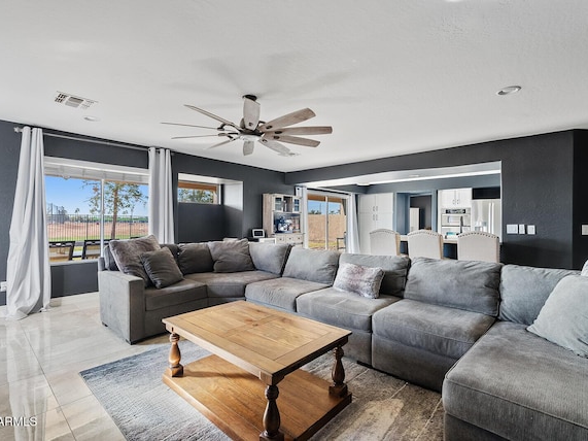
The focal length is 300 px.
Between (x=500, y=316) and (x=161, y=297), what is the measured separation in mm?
3099

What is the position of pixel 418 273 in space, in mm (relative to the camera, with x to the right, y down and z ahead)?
(1169, 497, 2797)

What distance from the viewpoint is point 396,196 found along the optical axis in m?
8.76

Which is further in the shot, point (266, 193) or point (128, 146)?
point (266, 193)

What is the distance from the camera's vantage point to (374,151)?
17.4 ft

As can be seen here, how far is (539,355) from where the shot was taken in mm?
1645

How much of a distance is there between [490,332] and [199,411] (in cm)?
200

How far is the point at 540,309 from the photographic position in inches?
82.2

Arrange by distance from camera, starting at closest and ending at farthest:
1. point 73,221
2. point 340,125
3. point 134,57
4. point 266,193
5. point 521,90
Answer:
point 134,57, point 521,90, point 340,125, point 73,221, point 266,193

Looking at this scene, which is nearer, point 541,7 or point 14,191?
point 541,7

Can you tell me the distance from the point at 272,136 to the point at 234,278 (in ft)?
5.92

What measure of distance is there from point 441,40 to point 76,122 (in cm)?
419

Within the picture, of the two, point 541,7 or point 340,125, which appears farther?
point 340,125

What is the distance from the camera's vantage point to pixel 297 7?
67.1 inches

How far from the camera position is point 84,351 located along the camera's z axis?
107 inches

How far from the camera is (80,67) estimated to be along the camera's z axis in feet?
7.84

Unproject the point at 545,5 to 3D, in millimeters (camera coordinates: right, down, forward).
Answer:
(1398, -1196, 1660)

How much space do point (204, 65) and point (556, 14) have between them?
2314 millimetres

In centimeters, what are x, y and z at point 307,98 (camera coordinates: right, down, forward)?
(13, -121, 296)

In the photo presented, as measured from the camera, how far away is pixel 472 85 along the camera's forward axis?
2641 millimetres

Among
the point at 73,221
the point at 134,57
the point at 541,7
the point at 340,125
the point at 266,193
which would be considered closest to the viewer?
the point at 541,7

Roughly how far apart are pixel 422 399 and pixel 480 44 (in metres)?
2.45

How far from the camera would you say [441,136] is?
4269 mm
